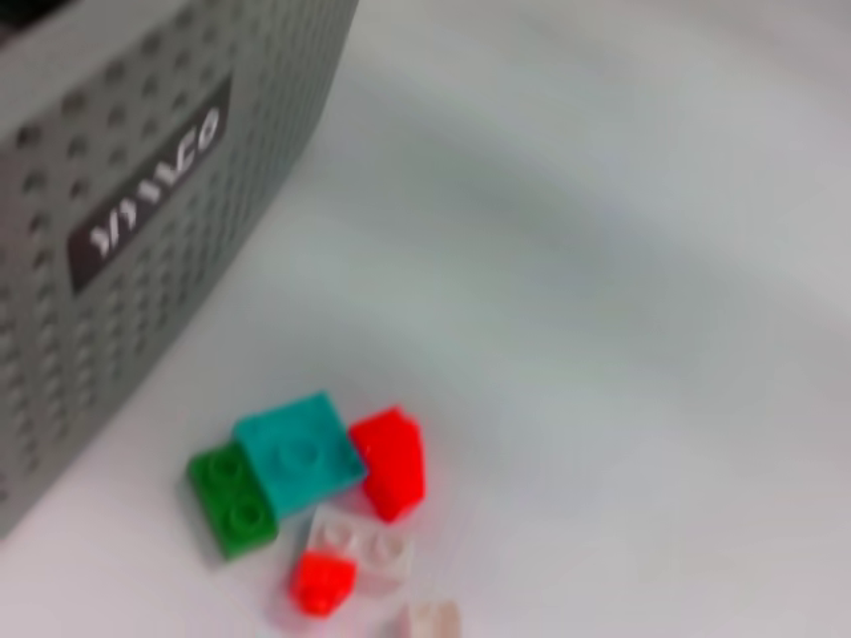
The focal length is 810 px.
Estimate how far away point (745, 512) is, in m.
0.295
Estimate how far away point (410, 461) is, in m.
0.248
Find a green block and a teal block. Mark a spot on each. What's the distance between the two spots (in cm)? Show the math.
Green block: pixel (233, 499), depth ~ 23.0 cm
Teal block: pixel (299, 456), depth ~ 24.3 cm
Difference in the image plane ~ 1.9 cm
Depth difference = 24.3 - 23.0 = 1.3 cm
Straight-line distance = sqrt(difference in the image plane**2 + depth difference**2) = sqrt(1.9**2 + 1.3**2) = 2.3 cm
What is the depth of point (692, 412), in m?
0.314
